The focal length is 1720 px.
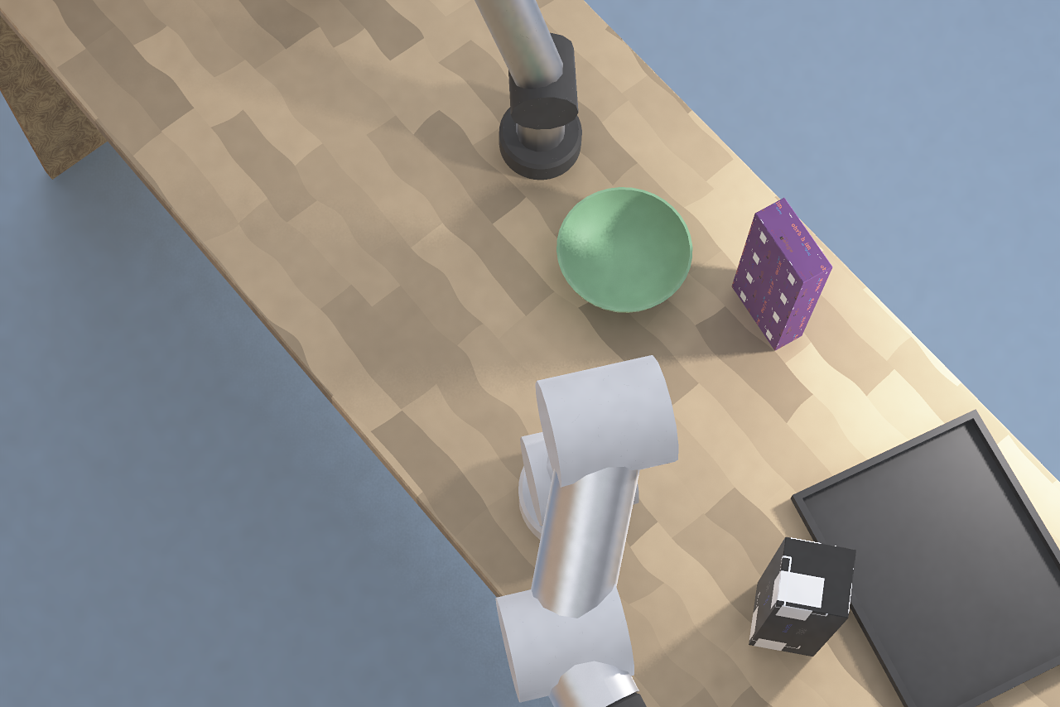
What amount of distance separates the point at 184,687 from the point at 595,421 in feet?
4.239

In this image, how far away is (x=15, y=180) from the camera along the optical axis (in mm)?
2759

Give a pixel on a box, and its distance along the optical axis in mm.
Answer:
(802, 597), 1589 mm

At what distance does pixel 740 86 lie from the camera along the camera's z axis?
283.6 cm

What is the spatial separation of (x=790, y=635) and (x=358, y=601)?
0.982m

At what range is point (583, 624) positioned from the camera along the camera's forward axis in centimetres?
143.3

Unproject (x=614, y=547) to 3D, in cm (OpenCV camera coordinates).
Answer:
(7.0, 16.2, 143.5)

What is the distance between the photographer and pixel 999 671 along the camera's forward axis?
5.771 feet

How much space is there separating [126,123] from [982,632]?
109.5 centimetres

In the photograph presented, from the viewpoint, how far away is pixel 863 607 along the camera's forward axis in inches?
70.09

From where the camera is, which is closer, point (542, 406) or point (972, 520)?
point (542, 406)

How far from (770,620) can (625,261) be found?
462mm

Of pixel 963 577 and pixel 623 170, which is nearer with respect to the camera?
pixel 963 577

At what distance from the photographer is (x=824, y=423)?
1.853 m

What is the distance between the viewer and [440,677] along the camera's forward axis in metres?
2.491

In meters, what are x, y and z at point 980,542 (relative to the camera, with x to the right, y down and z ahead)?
(0.472, 0.198, 1.806)

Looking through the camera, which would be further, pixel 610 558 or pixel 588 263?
pixel 588 263

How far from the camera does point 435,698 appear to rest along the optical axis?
2480mm
